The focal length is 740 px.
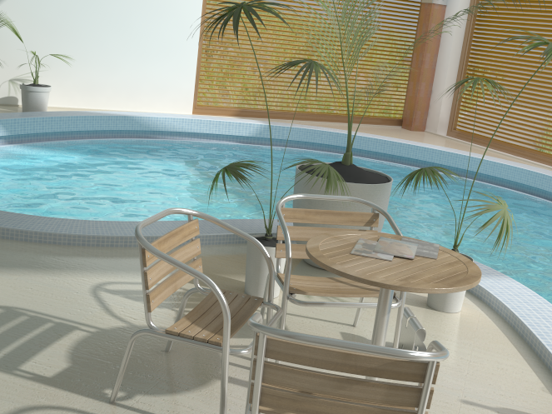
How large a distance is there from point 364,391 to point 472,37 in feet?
37.1

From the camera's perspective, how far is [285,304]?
3.43m

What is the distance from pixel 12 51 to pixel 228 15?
7.25m

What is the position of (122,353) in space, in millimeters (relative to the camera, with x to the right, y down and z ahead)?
(-714, 683, 3437)

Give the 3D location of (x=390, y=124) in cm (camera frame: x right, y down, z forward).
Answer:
(207, -150, 1343)

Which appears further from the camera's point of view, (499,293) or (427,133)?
(427,133)

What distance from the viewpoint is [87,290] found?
4.13m

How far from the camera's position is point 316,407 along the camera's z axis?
7.37 ft

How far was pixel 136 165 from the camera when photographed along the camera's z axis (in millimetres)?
8738

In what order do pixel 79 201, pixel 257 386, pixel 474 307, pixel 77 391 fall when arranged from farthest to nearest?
pixel 79 201, pixel 474 307, pixel 77 391, pixel 257 386

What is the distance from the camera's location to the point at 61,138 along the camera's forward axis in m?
9.71

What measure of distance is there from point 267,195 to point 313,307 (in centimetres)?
384

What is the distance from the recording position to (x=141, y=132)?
10537 mm

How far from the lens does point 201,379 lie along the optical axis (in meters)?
3.29

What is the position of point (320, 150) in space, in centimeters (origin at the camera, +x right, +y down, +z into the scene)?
(69, -87, 1137)

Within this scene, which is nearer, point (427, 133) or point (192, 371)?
point (192, 371)

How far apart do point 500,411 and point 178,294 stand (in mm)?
1858

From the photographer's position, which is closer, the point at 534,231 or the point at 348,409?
the point at 348,409

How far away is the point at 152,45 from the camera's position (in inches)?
432

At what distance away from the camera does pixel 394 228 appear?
370cm

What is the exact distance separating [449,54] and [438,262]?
10.3 m

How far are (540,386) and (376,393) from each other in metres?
1.79

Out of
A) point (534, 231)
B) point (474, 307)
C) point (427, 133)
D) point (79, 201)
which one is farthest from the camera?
point (427, 133)
